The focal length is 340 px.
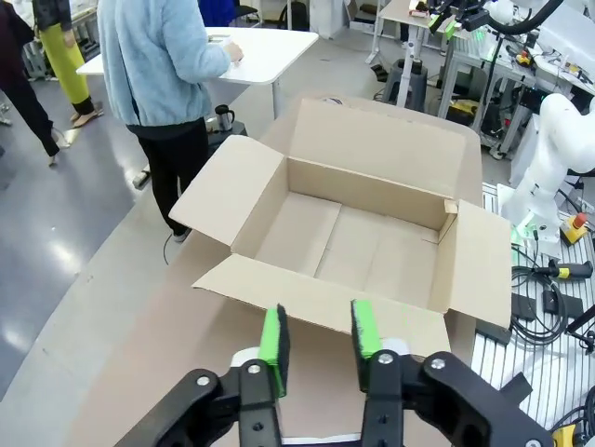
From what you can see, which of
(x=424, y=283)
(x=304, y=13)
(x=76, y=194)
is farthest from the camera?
(x=304, y=13)

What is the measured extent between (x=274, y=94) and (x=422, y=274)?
1.053 meters

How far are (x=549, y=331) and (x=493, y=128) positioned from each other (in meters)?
2.129

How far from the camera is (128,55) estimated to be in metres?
0.786

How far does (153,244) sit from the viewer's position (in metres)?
1.736

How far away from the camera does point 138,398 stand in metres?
0.472

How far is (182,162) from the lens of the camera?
3.973ft

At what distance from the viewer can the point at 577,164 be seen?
22.08 inches

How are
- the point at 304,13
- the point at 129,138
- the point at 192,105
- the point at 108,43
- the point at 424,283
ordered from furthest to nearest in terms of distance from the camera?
the point at 304,13, the point at 129,138, the point at 192,105, the point at 108,43, the point at 424,283

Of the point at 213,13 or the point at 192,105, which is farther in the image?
the point at 213,13

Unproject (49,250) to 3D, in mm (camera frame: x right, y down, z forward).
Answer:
(-1548, 145, 1719)

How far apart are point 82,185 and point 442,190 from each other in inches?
92.13

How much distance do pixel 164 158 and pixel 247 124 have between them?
1.240 m

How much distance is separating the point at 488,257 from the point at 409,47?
185.5cm

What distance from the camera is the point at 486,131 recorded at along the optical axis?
7.528 ft

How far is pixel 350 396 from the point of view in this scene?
48.2 centimetres

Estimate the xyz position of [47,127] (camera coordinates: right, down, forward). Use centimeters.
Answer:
(-199.6, -80.9, 210.3)

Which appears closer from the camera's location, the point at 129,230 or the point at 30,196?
the point at 129,230

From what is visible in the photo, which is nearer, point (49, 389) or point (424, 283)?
point (424, 283)

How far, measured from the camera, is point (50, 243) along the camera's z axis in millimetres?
1753

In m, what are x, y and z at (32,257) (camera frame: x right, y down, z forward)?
(-1.692, 0.190, 1.684)

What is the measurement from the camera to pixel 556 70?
1.566 meters

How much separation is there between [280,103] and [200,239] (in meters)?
0.963
